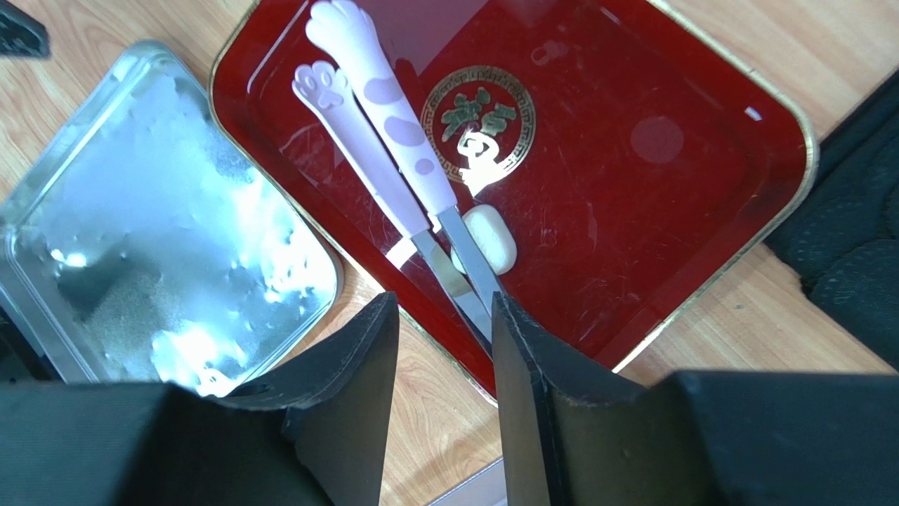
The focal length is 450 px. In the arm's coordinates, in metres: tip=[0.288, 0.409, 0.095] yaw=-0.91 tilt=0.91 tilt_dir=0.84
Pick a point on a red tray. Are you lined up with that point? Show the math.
Red tray: at (660, 150)
Where the gripper would land if lowered vertically: (476, 287)
Error right in the picture ≈ 0.081 m
Error up in the picture ≈ 0.060 m
Picture right, in the arm's axes = (cos(yaw), sin(yaw)) = (cos(-0.91), sin(-0.91)) = (0.614, -0.790)
Picture up, in the arm's axes = (-sin(yaw), cos(yaw)) = (0.790, 0.614)
Move = error right * picture right + error up * picture up = 0.081 * (0.614, -0.790) + 0.060 * (0.790, 0.614) = (0.097, -0.027) m
Target = tip + move = (0.288, 0.409) + (0.097, -0.027) = (0.385, 0.382) m
Length of the move = sqrt(0.097^2 + (-0.027)^2) = 0.101 m
Lined up (within 0.02 m)? 0.101 >= 0.02, so no
